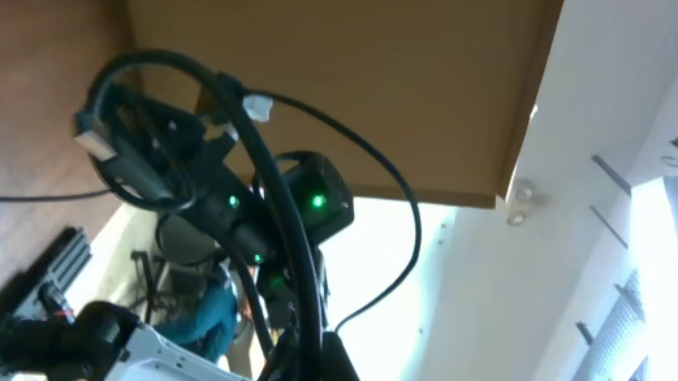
At what distance from the camera does the point at <592, 316> appear, in m? about 2.51 metres
Does the point at <566, 282> appear deeper in the image than the point at <379, 8>? True or false? true
the depth at the point at <63, 102>, in m? about 0.61 metres
Which object, the point at <633, 38> or the point at <168, 301>, has more distance to the camera? the point at <168, 301>
Along the viewing direction, how far away is the point at <575, 91>, in m? about 2.15 metres
